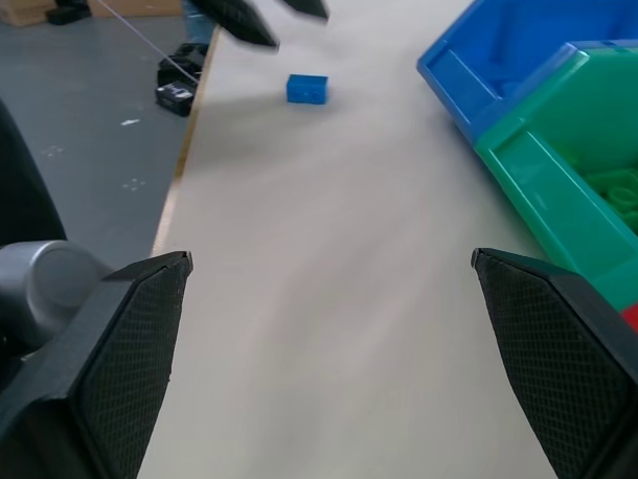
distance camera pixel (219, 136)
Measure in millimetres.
290mm
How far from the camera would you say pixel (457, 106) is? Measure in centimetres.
25.5cm
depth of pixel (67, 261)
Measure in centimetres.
34.9cm
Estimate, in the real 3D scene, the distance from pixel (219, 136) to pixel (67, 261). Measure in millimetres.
180mm
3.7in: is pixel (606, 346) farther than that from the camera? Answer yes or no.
no
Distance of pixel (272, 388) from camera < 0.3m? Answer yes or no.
yes
